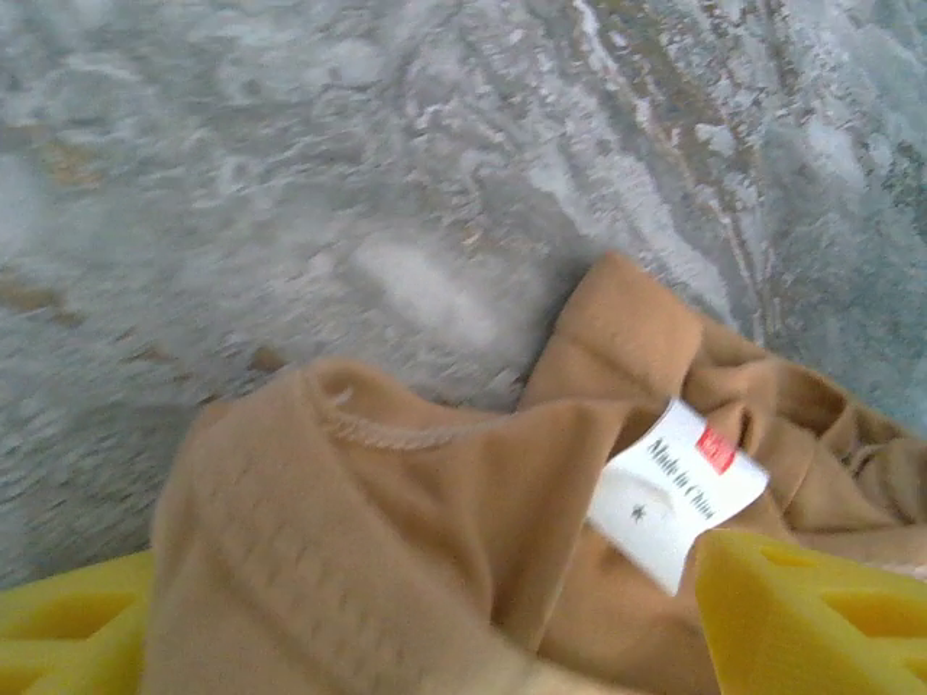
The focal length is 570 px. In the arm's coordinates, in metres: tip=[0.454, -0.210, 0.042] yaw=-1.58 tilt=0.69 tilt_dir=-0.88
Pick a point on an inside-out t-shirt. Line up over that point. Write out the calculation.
Inside-out t-shirt: pixel (362, 550)
Going straight down, the gripper lands at: (478, 562)
Offset right in the picture ~ -0.025 m
Offset up in the picture ~ 0.012 m
Picture right, in the arm's axes = (cos(yaw), sin(yaw)) = (cos(-1.58), sin(-1.58)) = (-0.009, -1.000)
Picture up, in the arm's axes = (-sin(yaw), cos(yaw)) = (1.000, -0.009)
Move = offset right * picture right + offset up * picture up = -0.025 * (-0.009, -1.000) + 0.012 * (1.000, -0.009) = (0.012, 0.025) m
Goal = tip + move = (0.454, -0.210) + (0.012, 0.025) = (0.466, -0.185) m
Length of the move = sqrt(0.012**2 + 0.025**2) = 0.028 m
Already lined up (within 0.02 m)? 0.028 >= 0.02, so no
